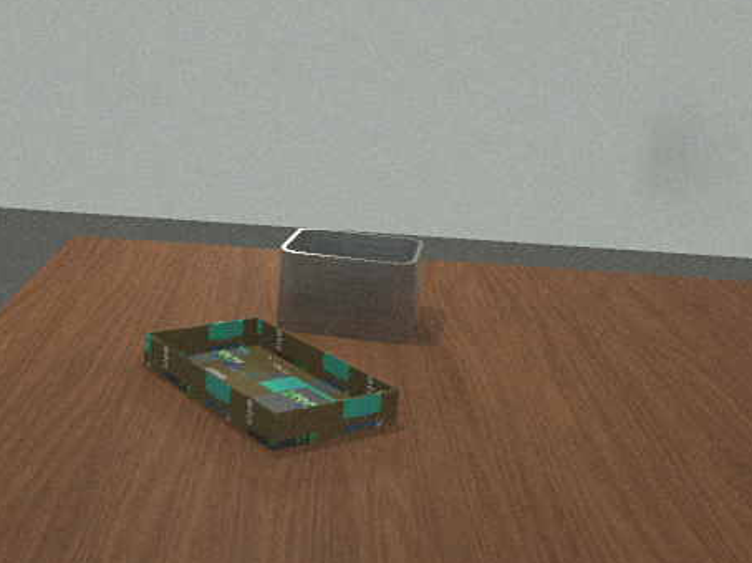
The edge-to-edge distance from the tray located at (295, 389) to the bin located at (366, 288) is 6.2 centimeters.
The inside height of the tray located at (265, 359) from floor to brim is 2.8 centimeters.
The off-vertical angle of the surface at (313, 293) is 0 deg.
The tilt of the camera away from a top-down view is 75 deg.
